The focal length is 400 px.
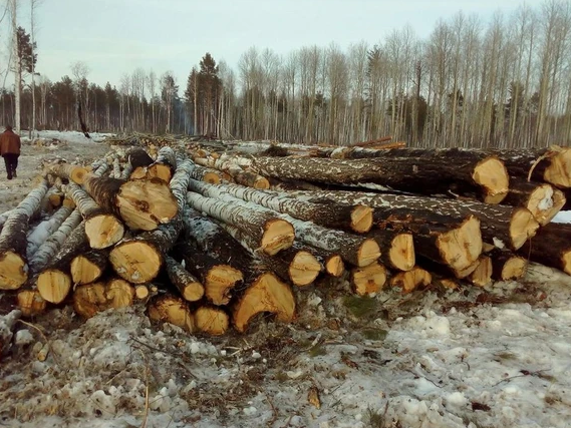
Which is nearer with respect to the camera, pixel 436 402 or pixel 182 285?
pixel 436 402

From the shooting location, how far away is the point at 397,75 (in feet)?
129

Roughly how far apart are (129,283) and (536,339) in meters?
3.59

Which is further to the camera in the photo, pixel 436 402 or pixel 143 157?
pixel 143 157

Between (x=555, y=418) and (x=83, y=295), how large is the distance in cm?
371

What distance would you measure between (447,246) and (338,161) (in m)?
2.54

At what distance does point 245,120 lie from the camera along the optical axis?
48.8 m

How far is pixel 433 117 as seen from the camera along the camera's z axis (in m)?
42.8

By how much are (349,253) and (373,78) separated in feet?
132

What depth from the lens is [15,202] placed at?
26.8ft

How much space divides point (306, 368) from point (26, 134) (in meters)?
37.5

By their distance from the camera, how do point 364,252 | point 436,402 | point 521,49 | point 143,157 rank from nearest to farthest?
point 436,402
point 364,252
point 143,157
point 521,49

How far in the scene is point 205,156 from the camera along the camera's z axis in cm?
960

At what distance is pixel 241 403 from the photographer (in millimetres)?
2721

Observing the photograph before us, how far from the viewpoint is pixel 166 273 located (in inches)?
162

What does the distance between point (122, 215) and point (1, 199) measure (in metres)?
6.25

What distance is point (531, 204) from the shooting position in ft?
13.8

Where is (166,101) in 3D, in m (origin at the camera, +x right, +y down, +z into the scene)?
(-17.35, -16.35, 57.80)

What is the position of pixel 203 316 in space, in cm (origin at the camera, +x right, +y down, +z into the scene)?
(-76, 95, 367)

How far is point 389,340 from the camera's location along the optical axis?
345 cm

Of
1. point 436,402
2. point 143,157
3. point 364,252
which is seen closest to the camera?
point 436,402

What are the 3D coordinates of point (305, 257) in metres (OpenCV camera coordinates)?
(0.19, 0.41, 3.77)
